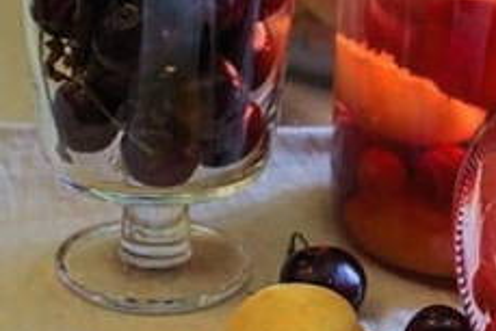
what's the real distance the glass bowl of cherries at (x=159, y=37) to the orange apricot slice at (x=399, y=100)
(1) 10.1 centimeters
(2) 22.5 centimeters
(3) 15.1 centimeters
1
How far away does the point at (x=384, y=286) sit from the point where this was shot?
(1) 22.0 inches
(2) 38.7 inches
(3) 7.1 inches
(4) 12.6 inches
2
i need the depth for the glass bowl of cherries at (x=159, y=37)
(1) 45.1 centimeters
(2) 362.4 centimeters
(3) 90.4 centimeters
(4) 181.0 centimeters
3
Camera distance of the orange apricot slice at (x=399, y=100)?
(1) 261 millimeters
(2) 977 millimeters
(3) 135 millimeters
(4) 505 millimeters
2
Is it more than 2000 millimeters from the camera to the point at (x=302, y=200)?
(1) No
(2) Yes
1
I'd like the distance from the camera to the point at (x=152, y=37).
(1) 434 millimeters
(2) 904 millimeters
2
